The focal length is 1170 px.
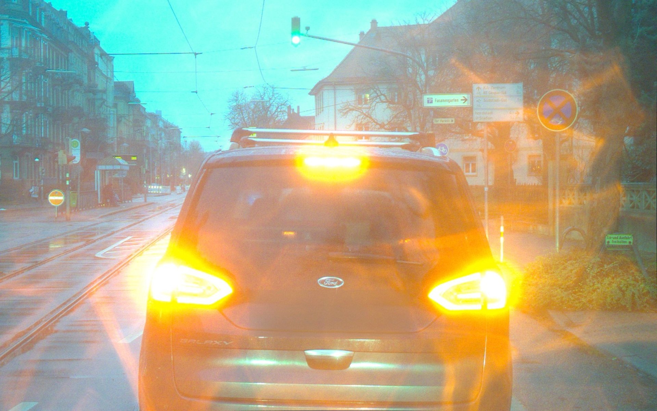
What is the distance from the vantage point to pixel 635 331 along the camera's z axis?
13018mm

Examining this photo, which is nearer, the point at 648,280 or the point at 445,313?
the point at 445,313

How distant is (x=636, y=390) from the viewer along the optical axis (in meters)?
9.35

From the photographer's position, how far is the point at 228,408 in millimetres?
5161

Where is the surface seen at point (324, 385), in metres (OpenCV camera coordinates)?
(-0.01, 0.80, 5.13)

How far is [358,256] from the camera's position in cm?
522

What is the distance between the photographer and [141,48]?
1853 inches

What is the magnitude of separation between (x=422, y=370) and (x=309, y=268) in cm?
66

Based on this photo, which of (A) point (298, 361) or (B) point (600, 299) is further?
(B) point (600, 299)

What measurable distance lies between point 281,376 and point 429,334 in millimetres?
675

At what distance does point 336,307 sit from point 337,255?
0.23m

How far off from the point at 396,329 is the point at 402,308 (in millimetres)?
155

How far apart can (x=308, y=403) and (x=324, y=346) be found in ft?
0.85

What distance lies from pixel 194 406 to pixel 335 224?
3.28 feet

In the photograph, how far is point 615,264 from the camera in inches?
586

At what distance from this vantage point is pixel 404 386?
16.6 feet

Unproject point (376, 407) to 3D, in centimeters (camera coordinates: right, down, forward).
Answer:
(22, 88, 508)

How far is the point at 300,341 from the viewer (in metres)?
5.16

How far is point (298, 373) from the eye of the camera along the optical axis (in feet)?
16.8

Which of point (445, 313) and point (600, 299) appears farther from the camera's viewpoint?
point (600, 299)

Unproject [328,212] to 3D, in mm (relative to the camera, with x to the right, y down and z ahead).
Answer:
(9, 47, 5244)
